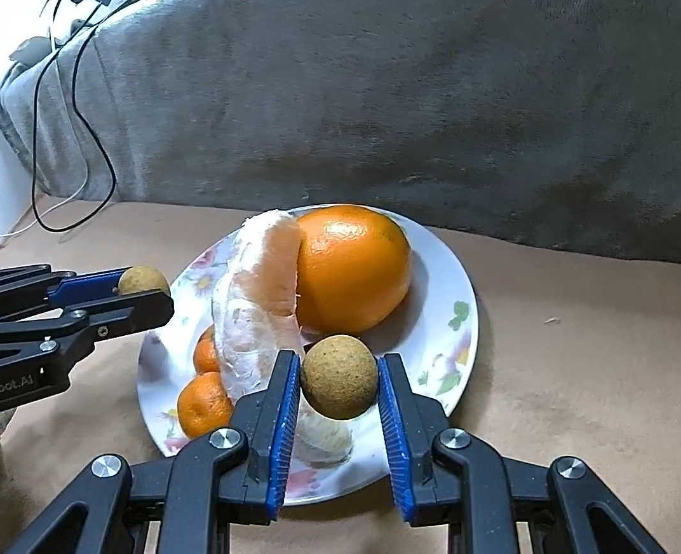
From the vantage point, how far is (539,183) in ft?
0.644

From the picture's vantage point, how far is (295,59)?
7.69 inches

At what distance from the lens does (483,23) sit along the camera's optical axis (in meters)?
0.143

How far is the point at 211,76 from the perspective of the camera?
0.731 feet

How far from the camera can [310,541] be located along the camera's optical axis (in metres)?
0.142

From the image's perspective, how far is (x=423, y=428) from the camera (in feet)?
0.287

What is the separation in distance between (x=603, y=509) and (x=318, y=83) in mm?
225

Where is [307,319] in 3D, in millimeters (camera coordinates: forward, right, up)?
(185, -15, -20)

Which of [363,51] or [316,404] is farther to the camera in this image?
[363,51]

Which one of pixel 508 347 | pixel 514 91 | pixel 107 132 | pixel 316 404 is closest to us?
pixel 316 404

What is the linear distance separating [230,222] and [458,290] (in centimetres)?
20.2

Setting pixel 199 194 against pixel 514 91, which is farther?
pixel 199 194

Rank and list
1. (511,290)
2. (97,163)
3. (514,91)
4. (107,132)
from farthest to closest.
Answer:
(97,163), (107,132), (511,290), (514,91)

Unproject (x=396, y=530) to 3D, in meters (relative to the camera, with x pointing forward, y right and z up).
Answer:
(0.139, 0.024, -0.106)

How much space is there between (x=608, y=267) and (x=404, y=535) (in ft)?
0.624

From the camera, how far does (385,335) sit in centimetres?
20.4

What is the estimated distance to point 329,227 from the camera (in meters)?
0.178

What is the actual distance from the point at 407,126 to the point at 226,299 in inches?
5.37

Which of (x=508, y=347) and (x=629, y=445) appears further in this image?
(x=508, y=347)

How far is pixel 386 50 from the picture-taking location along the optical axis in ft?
0.569

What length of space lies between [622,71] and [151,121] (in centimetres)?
32.3

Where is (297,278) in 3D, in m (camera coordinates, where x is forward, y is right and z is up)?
(0.177, -0.019, -0.001)

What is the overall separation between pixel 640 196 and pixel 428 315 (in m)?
0.140
